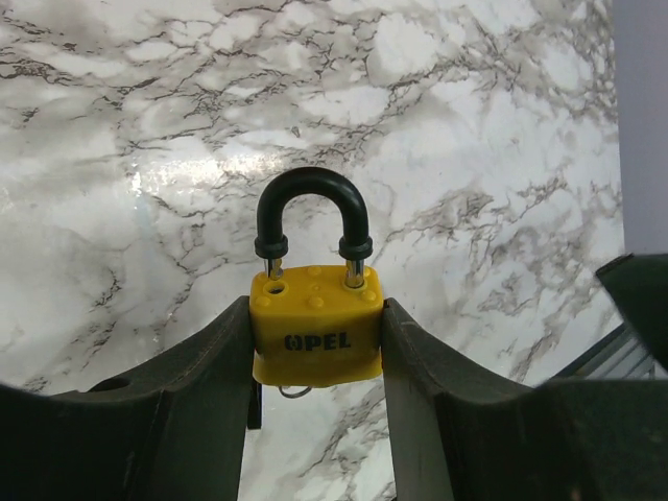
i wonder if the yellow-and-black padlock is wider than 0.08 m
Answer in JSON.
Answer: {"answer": false}
